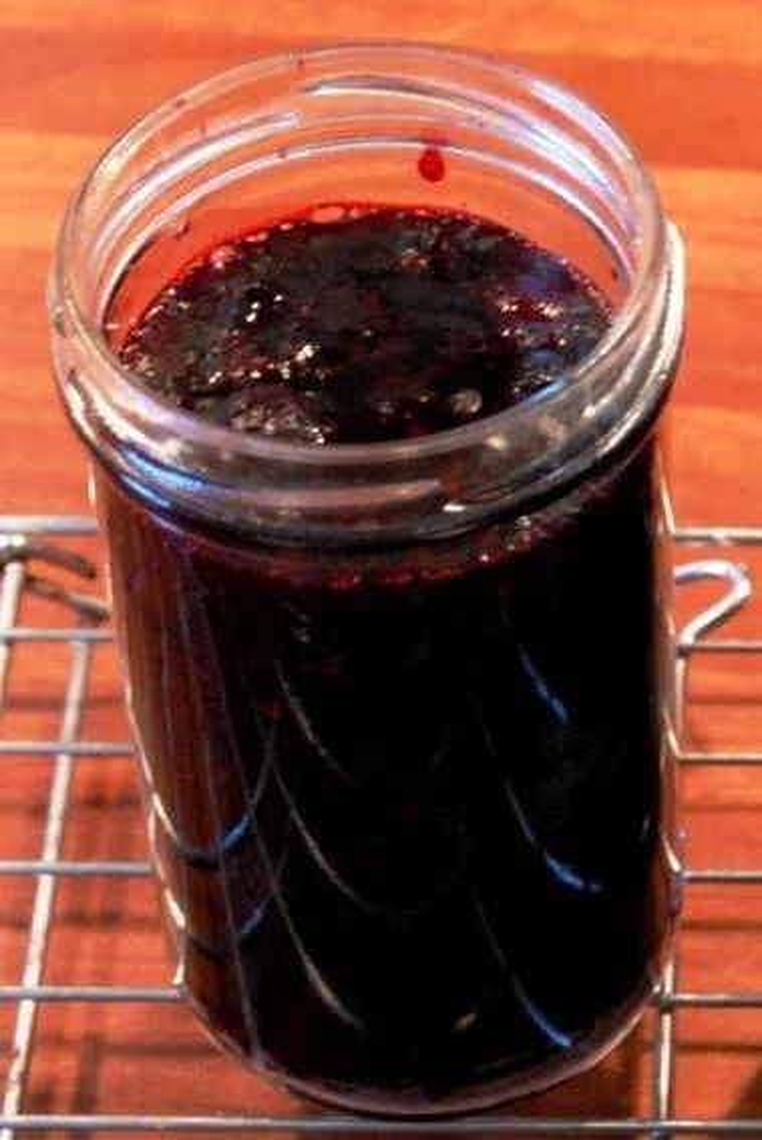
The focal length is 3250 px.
Query: For my lab report, what is the width of the dark red jam @ (397,684)? Reply in plain English.
Result: It measures about 0.063 m.
Query: From this photo, how wide is the jar opening @ (364,159)? Reply in plain English.
Result: Around 0.076 m across.
Query: What's your best estimate of how long the glass jar @ (397,608) is? Reply in plain English.
Result: I'd say 0.126 m.
Query: Find the depth of the jar opening @ (364,159). Reply in plain English.
Result: 0.415 m.
